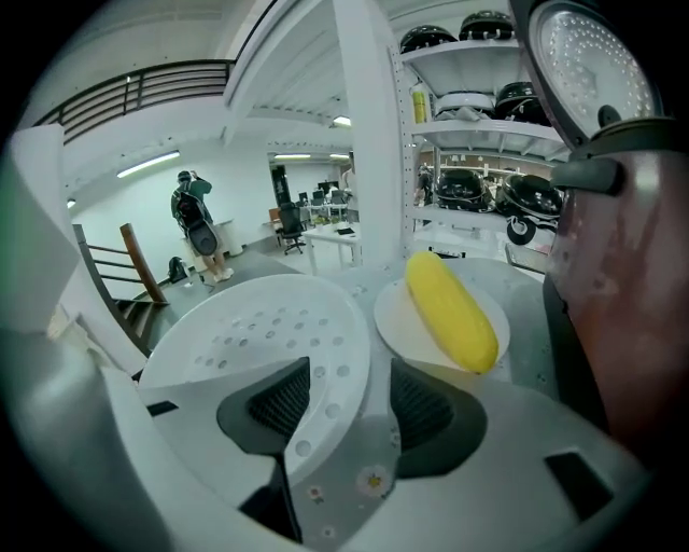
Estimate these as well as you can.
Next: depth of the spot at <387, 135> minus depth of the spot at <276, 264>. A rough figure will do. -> -6 feet
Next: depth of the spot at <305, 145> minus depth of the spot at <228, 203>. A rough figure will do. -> 4 feet
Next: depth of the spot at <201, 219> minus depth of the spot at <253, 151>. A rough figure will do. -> -4 feet
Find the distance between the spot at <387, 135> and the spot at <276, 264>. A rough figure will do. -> 8 feet
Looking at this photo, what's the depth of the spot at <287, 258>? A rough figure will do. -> 11 feet
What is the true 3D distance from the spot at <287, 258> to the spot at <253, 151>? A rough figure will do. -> 9 feet
